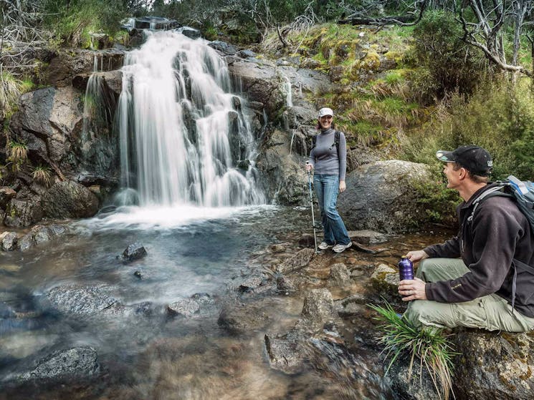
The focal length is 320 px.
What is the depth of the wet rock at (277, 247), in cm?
671.9
